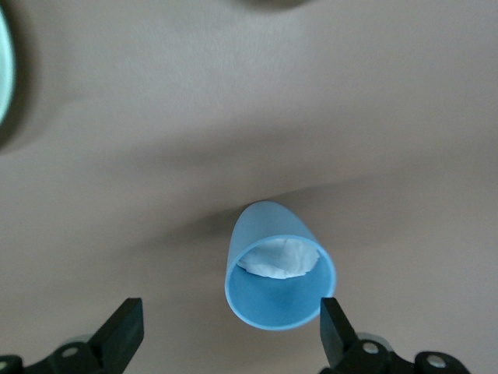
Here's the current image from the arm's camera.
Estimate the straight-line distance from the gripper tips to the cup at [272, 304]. roughly 0.098 m
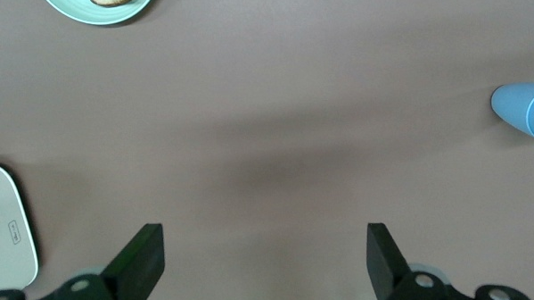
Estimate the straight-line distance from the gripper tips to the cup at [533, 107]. roughly 0.444 m
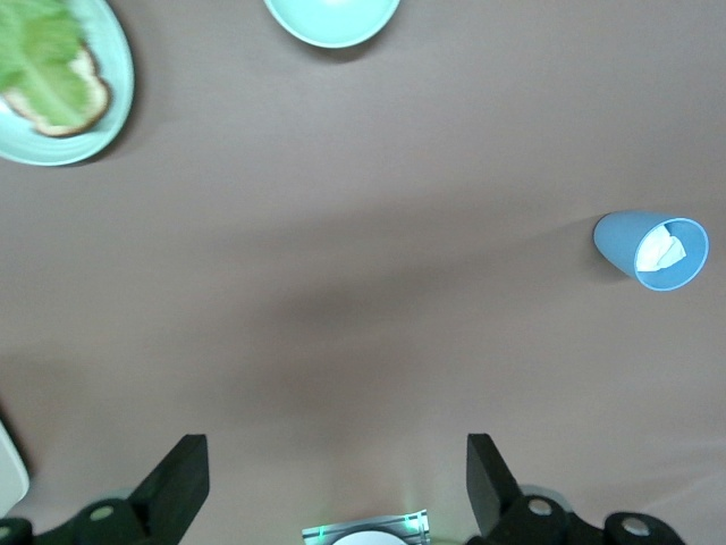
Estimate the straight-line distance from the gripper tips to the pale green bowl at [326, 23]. roughly 0.430 m
